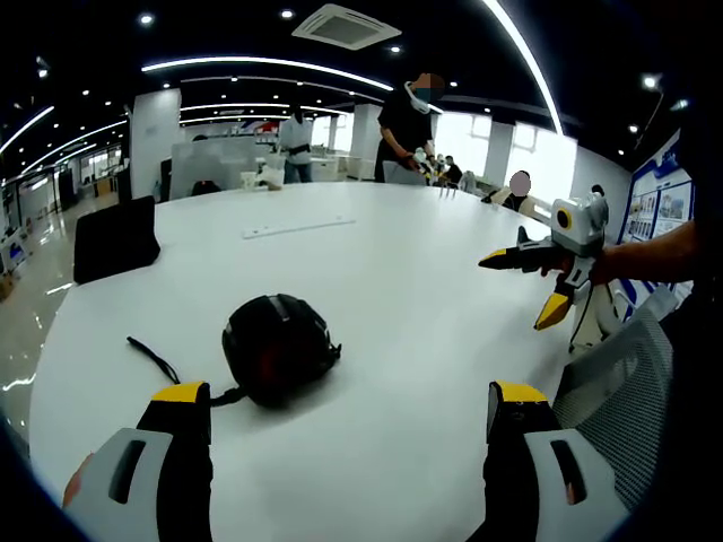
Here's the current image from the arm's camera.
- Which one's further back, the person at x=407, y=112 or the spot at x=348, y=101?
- the spot at x=348, y=101
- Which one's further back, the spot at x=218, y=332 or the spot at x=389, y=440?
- the spot at x=218, y=332
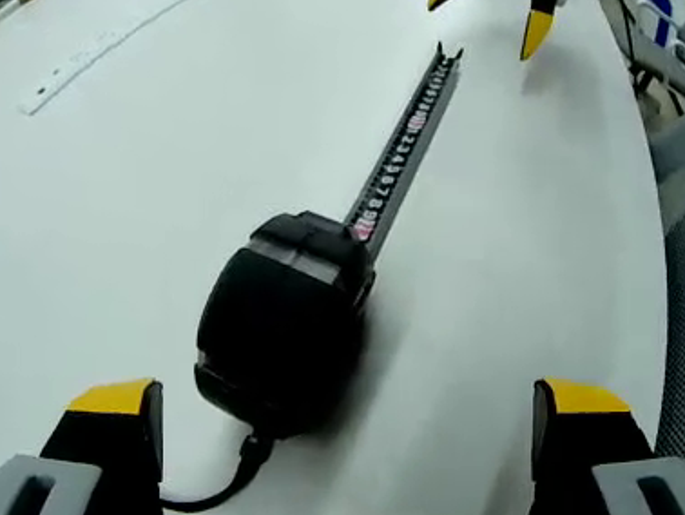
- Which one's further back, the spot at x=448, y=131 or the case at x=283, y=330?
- the spot at x=448, y=131
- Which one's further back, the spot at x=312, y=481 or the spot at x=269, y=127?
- the spot at x=269, y=127
